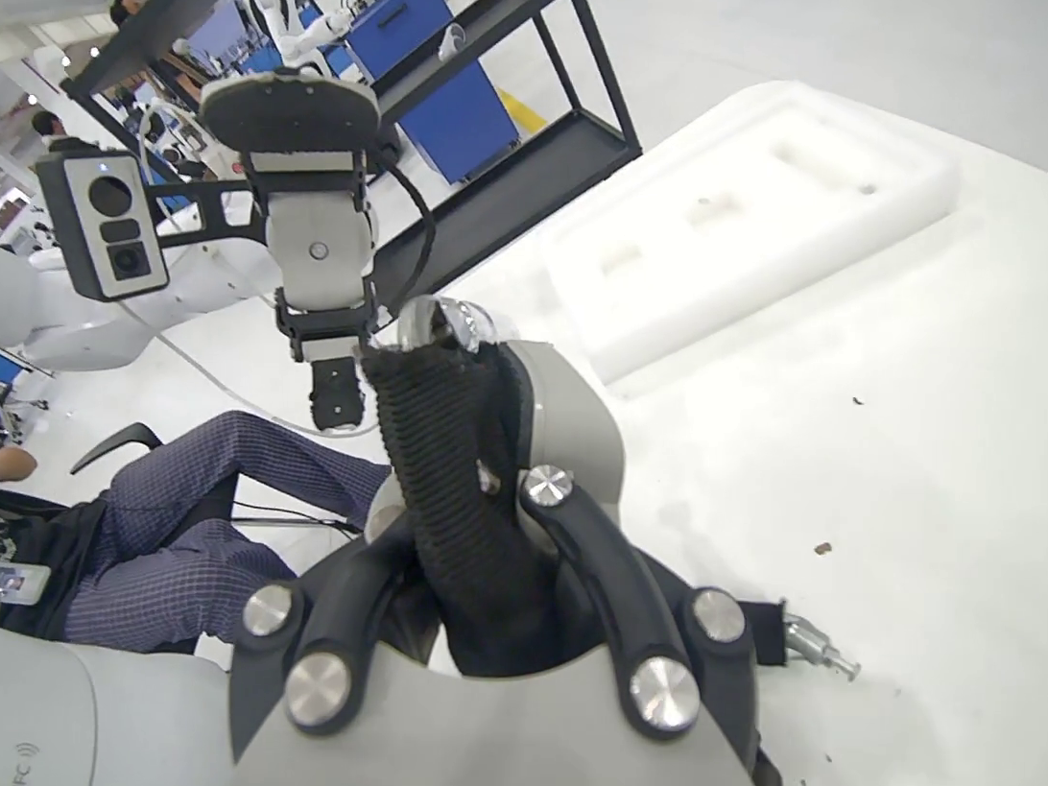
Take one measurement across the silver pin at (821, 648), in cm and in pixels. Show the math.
True size ≈ 4.3 cm
Endpoints: (785, 628), (860, 670)
Size in pixels = √((860 − 785)² + (670 − 628)²) = 86 px
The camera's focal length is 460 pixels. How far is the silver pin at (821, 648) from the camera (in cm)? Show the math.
Depth = focal length × true size ÷ size in pixels = 460 × 4.3 ÷ 86 = 23.0 cm
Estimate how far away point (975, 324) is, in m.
0.28
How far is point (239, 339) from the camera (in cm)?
271.3
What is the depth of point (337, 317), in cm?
22.9
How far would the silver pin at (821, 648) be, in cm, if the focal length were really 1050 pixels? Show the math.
Depth = focal length × true size ÷ size in pixels = 1050 × 4.3 ÷ 86 = 52.5 cm
